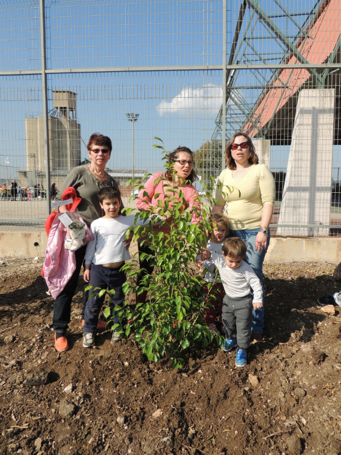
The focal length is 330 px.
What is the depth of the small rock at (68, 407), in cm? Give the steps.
Opposite edges: (63, 399), (63, 417)
Physical size ≈ 12.5 cm
Size in the image = 417 - 399 = 18 px
Depth = focal length × physical size / size in the image = 330 × 12.5 / 18 = 229.2 cm
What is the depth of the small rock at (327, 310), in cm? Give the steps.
Opposite edges: (321, 309), (335, 309)
Physical size ≈ 14.5 cm
Size in the image = 335 - 321 = 14 px
Depth = focal length × physical size / size in the image = 330 × 14.5 / 14 = 341.8 cm
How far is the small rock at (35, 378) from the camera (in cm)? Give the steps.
Opposite edges: (23, 382), (47, 375)
Physical size ≈ 18.6 cm
Size in the image = √((47 - 23)² + (382 - 375)²) = 25 px
Depth = focal length × physical size / size in the image = 330 × 18.6 / 25 = 245.5 cm
